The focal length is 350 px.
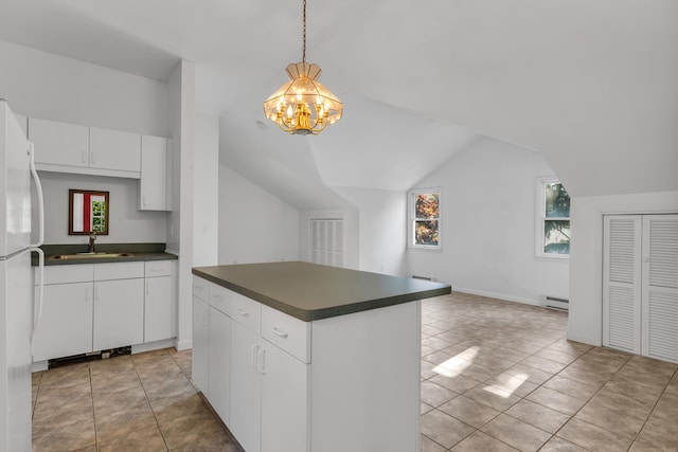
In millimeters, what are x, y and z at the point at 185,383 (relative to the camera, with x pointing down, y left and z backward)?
(1253, 1215, -2811)

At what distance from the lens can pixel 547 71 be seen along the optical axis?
282cm

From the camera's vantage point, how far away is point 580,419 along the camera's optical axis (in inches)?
92.2

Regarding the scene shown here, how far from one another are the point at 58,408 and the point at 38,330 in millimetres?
928

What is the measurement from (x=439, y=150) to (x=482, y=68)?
346 cm

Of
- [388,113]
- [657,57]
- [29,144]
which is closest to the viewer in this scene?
[29,144]

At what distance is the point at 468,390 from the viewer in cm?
276

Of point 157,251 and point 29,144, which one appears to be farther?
point 157,251

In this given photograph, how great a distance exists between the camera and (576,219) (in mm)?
3910

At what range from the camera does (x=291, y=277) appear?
2184 mm

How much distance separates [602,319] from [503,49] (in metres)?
2.98

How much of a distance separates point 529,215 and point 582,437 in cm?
422

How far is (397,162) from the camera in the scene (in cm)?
645

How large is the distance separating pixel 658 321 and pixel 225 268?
13.1ft

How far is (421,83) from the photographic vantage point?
358cm

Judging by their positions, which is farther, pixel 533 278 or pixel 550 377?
pixel 533 278

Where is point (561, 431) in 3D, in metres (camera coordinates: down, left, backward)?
(1.28, -1.39, -2.21)

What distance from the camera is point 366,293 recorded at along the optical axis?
1697 mm

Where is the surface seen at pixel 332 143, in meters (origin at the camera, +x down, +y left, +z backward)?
(-1.27, 0.11, -5.46)

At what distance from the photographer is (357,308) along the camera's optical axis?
1507mm

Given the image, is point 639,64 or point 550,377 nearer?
point 639,64

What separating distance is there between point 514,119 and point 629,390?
98.7 inches

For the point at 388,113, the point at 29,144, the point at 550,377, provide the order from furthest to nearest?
the point at 388,113
the point at 550,377
the point at 29,144
